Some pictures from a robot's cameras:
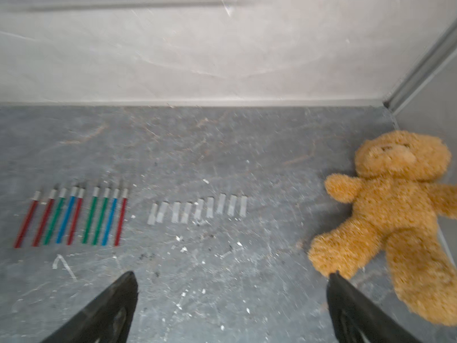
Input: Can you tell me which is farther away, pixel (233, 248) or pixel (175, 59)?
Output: pixel (175, 59)
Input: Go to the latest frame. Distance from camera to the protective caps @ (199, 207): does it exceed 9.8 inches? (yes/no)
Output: Yes.
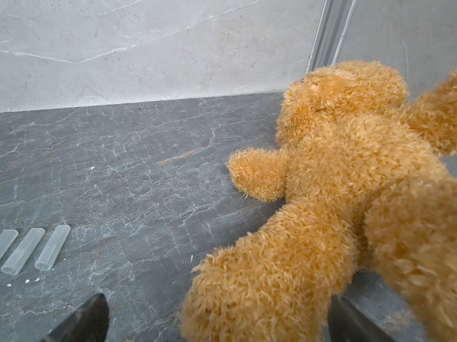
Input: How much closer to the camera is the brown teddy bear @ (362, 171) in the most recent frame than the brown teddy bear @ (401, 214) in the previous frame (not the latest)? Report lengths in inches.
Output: 5.5
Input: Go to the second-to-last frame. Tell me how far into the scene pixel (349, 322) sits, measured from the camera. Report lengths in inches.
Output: 3.0
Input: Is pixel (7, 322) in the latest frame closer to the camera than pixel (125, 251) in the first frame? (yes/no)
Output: Yes.
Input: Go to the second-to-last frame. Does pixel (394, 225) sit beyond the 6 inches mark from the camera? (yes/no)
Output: Yes.
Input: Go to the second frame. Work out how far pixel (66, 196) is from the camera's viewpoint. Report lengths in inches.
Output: 9.4
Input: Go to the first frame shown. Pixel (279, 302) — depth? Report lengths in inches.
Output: 13.2
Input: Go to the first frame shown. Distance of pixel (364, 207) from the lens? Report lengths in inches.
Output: 13.5
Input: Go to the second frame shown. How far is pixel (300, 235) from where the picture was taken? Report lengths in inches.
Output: 5.5
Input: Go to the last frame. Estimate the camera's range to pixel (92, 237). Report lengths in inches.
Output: 8.1
